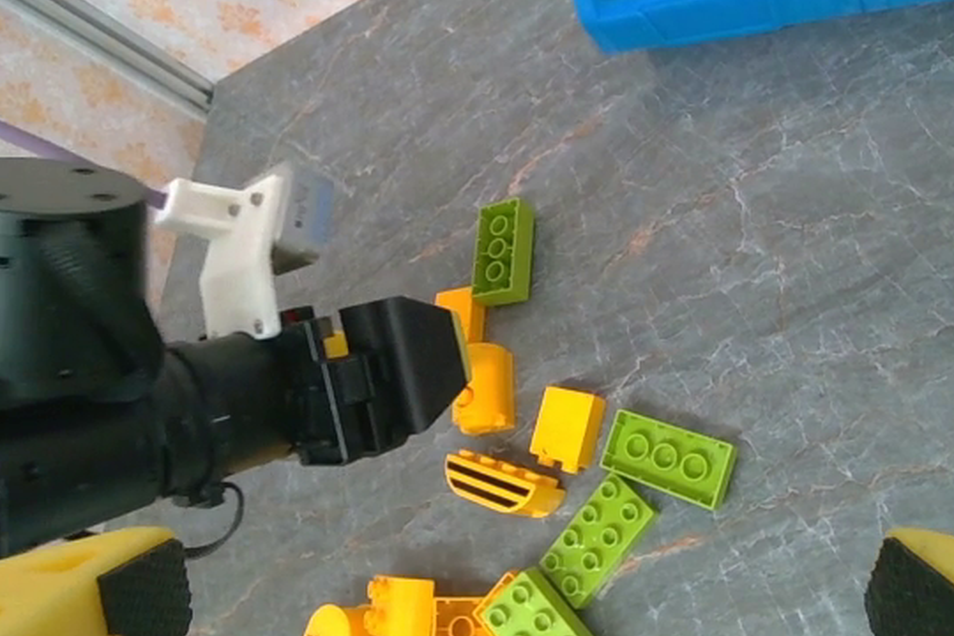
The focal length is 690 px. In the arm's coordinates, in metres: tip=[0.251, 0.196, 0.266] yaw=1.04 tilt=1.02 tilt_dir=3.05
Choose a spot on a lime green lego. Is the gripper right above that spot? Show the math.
Lime green lego: at (543, 633)
Spot straight below the gripper: (883, 593)
Offset right in the image ≈ -0.145 m
Offset up in the image ≈ -0.016 m
Image right, in the arm's axes = (cos(yaw), sin(yaw)) = (cos(1.04), sin(1.04)) = (0.506, 0.862)
Image up, in the arm's axes = (-sin(yaw), cos(yaw)) = (-0.862, 0.506)
Move = offset right × image right + offset up × image up = -0.145 × (0.506, 0.862) + (-0.016) × (-0.862, 0.506) = (-0.060, -0.133) m
New position = tip + move = (0.251, 0.196) + (-0.060, -0.133) = (0.191, 0.063) m
Length of the move = √((-0.060)² + (-0.133)²) = 0.146 m
Lined up (within 0.02 m)? 0.146 ≥ 0.02, so no
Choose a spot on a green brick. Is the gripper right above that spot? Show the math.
Green brick: at (665, 456)
Spot straight below the gripper: (883, 593)
Offset right in the image ≈ -0.085 m
Offset up in the image ≈ 0.065 m
Image right, in the arm's axes = (cos(yaw), sin(yaw)) = (cos(1.04), sin(1.04)) = (0.506, 0.862)
Image up, in the arm's axes = (-sin(yaw), cos(yaw)) = (-0.862, 0.506)
Move = offset right × image right + offset up × image up = -0.085 × (0.506, 0.862) + 0.065 × (-0.862, 0.506) = (-0.099, -0.040) m
New position = tip + move = (0.251, 0.196) + (-0.099, -0.040) = (0.152, 0.156) m
Length of the move = √((-0.099)² + (-0.040)²) = 0.107 m
Lined up (within 0.02 m)? 0.107 ≥ 0.02, so no
